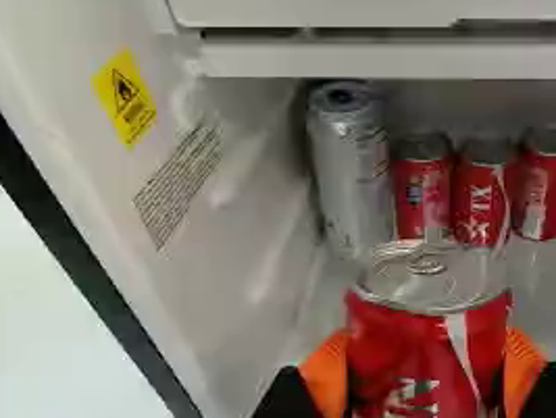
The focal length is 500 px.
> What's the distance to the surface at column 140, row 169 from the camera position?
0.241 m
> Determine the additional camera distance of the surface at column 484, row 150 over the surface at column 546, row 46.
0.187 m
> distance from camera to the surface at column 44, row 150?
0.202 m
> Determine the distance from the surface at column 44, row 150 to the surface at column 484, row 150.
0.316 m
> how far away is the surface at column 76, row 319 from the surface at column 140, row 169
0.940 m
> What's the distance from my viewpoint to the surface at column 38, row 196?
0.216 m
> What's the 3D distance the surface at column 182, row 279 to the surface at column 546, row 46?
0.207 m
